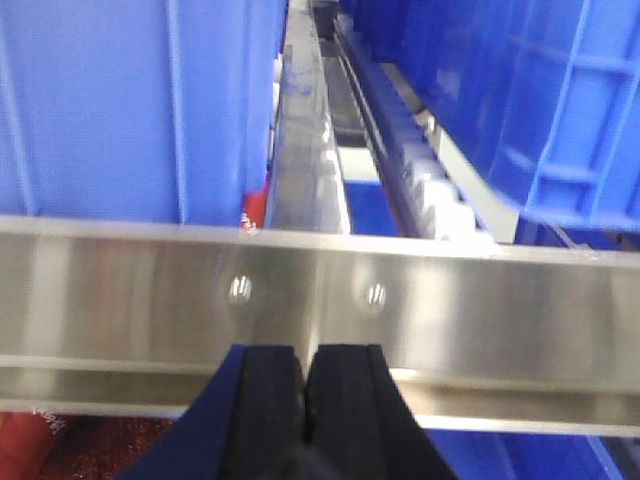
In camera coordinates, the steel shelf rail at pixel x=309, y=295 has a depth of two hundred fifty-four millimetres.
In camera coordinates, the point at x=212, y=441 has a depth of eighty-three millimetres.
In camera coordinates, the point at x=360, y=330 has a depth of two hundred sixty millimetres.
